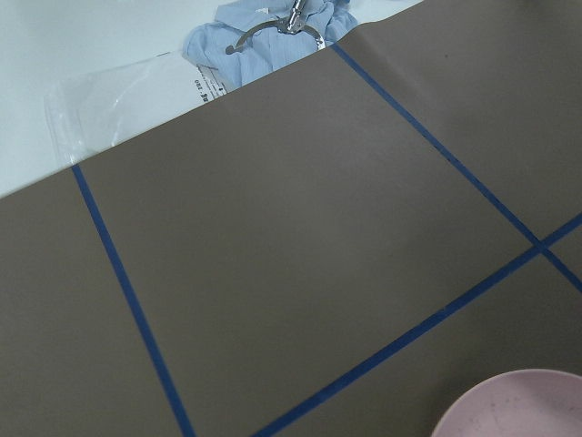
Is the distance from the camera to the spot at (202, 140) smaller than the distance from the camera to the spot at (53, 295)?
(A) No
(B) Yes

(A)

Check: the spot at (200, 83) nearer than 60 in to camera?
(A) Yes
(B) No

(A)

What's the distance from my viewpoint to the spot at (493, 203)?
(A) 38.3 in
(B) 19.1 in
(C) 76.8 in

(B)

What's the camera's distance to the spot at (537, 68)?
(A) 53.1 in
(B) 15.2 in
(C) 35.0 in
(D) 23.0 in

(D)

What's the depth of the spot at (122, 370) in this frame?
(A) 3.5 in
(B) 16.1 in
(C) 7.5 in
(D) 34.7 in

(B)

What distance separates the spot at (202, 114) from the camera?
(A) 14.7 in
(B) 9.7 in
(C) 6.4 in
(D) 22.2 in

(D)

